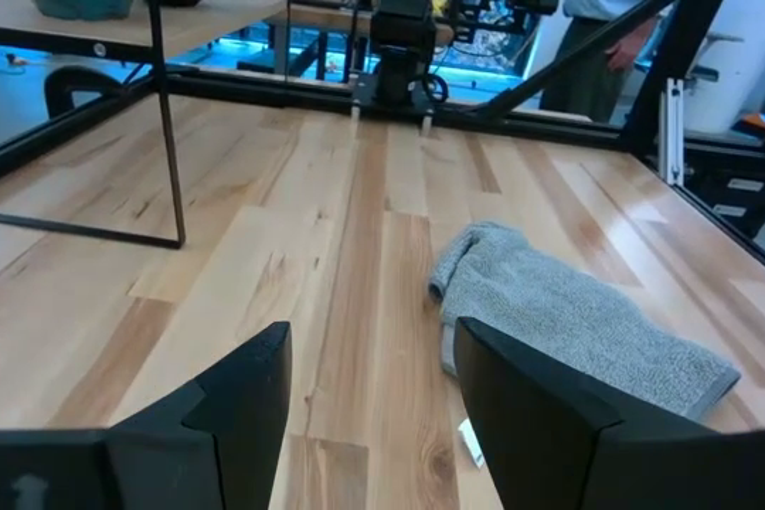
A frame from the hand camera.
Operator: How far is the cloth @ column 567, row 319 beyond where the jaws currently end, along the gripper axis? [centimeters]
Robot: roughly 17.7 cm
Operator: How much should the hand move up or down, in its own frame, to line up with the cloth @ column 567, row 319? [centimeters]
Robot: down 8.6 cm
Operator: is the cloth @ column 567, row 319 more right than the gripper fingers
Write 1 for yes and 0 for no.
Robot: 1
